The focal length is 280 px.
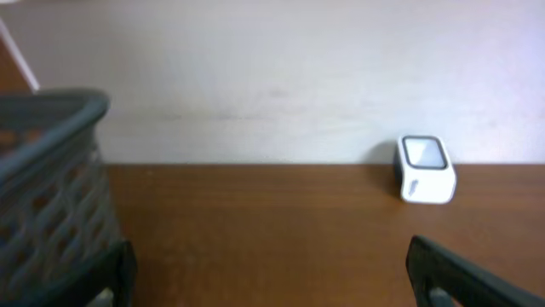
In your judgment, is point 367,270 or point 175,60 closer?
point 367,270

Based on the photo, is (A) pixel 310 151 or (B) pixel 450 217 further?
(A) pixel 310 151

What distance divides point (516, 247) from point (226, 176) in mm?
538

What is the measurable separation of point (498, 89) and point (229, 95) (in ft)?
1.80

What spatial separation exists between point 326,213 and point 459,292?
1.503 feet

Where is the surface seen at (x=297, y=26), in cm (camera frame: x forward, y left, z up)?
(51.8, -4.5, 23.9)

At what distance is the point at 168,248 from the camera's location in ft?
1.51

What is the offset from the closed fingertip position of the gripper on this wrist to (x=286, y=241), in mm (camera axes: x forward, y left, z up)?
(368, -22, -113)

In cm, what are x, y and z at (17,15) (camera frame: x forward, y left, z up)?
(54.5, 50.8, 27.4)

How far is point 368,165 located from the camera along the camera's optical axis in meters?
0.64

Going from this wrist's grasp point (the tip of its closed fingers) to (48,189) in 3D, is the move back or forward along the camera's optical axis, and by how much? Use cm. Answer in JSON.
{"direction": "forward", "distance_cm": 10.8}

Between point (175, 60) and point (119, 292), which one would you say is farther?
point (175, 60)

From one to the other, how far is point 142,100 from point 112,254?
607mm

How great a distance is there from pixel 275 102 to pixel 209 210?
0.26 metres

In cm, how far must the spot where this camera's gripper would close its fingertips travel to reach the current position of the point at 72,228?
22.0

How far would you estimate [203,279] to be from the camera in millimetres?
407

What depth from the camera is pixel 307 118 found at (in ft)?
2.01

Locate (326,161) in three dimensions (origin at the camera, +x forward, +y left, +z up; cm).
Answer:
(66.6, -12.7, -1.8)

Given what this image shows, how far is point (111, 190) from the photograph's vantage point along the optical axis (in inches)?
23.72

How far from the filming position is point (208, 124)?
639 millimetres

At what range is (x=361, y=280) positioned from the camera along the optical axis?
1.297 feet

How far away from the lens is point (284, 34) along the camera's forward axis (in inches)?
20.72

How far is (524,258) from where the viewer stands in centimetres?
41.3

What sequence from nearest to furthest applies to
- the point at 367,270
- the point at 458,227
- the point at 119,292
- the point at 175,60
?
the point at 119,292 → the point at 367,270 → the point at 458,227 → the point at 175,60

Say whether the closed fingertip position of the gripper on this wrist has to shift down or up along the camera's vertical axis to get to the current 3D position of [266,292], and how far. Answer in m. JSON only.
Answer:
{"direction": "down", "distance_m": 0.160}

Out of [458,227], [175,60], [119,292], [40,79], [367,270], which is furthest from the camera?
[40,79]

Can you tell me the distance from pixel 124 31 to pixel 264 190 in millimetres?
425
